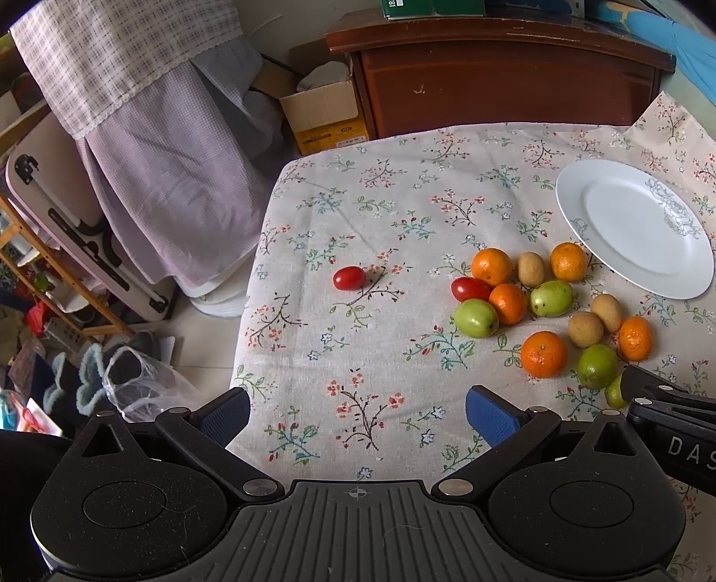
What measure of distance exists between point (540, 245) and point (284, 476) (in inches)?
11.19

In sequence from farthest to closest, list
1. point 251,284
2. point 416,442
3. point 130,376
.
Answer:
point 130,376, point 251,284, point 416,442

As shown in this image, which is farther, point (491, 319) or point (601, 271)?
point (601, 271)

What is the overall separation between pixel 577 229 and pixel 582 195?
0.07m

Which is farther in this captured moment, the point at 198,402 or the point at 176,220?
the point at 198,402

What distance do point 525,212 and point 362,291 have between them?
0.18 metres

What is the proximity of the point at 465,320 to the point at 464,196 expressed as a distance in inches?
6.40

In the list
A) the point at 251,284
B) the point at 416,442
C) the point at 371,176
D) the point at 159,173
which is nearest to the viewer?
the point at 416,442

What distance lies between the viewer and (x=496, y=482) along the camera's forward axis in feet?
0.20

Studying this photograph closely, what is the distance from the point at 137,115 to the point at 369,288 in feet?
1.48

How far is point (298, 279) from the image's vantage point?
30.1 centimetres

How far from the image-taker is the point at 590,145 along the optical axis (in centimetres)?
33.9

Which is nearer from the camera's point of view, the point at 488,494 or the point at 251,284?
the point at 488,494

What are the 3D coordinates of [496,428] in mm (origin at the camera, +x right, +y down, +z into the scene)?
(50, 43, 109)

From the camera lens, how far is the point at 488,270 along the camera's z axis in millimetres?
240

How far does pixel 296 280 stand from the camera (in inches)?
11.83

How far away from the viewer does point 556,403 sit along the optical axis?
0.629ft

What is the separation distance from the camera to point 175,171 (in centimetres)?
45.6

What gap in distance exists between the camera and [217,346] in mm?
707

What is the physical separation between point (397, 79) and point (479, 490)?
424 mm

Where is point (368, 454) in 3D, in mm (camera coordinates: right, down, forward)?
(6, 94, 203)

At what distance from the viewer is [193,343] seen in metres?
0.73

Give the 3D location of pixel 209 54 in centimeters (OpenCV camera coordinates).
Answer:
(-23.1, -39.4, 36.5)
